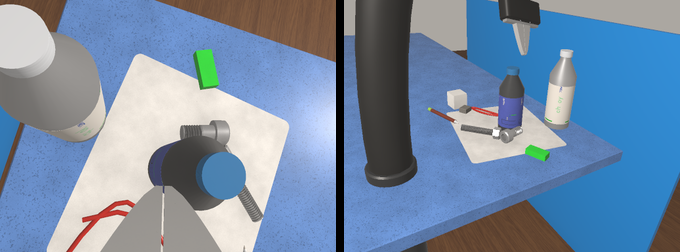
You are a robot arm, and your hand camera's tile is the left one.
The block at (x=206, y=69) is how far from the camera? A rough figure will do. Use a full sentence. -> Measured from the camera, the block at (x=206, y=69) is 13 inches away.
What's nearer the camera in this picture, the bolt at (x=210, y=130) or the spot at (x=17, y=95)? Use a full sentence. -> When the bolt at (x=210, y=130) and the spot at (x=17, y=95) are compared by distance to the camera, the closer is the spot at (x=17, y=95).
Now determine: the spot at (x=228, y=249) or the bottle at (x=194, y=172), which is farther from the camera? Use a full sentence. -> For the spot at (x=228, y=249) versus the bottle at (x=194, y=172), the deeper object is the spot at (x=228, y=249).
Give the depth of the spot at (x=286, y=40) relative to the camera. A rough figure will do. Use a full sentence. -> From where the picture was taken, the spot at (x=286, y=40) is about 57 inches away.
